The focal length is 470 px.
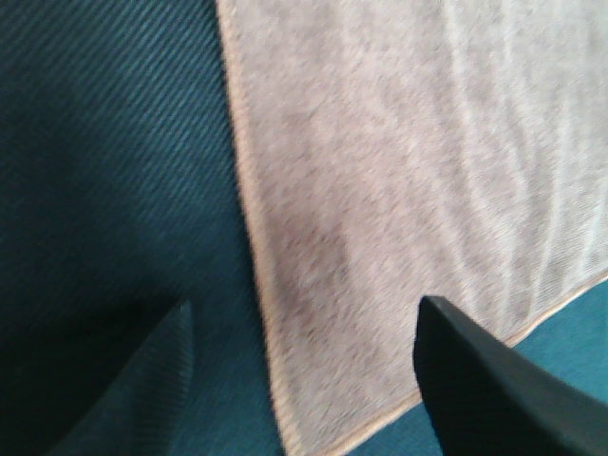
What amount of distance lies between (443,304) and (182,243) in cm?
6.8

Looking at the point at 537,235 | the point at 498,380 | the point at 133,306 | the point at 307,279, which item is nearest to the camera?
the point at 498,380

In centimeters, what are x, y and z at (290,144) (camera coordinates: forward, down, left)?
(14.6, -1.9, 0.4)

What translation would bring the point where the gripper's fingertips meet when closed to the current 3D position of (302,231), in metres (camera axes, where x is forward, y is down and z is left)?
(0.027, -0.024, 0.000)

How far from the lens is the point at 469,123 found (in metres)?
0.201

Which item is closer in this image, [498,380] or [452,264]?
[498,380]

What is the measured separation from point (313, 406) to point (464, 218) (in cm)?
9.9

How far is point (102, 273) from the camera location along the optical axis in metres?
0.113

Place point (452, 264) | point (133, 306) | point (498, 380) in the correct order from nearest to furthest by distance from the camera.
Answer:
point (498, 380) < point (133, 306) < point (452, 264)

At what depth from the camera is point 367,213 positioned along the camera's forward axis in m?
0.165

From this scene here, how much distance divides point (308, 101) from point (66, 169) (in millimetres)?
74

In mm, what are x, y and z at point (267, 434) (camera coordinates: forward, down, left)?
(139, 67, 10)

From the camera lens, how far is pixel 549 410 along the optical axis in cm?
7.0

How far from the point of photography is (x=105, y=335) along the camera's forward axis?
0.369ft

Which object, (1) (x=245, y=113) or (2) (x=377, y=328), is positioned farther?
(2) (x=377, y=328)

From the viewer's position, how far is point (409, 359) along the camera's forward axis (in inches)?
6.95

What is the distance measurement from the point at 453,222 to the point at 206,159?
0.364 ft

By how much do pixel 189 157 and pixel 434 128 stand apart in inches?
4.11

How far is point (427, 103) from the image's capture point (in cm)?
18.5

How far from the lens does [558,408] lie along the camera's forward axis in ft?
0.232

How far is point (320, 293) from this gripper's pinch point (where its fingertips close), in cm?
3.2

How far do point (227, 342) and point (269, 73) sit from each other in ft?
0.261

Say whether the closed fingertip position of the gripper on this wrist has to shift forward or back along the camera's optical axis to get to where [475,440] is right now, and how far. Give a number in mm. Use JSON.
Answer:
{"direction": "back", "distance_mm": 34}

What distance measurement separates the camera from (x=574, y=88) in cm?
25.9

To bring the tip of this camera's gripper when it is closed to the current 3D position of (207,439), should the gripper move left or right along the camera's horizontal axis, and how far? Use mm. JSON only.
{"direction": "left", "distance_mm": 26}

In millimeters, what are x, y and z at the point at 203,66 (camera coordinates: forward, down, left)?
(129, -39, 27)
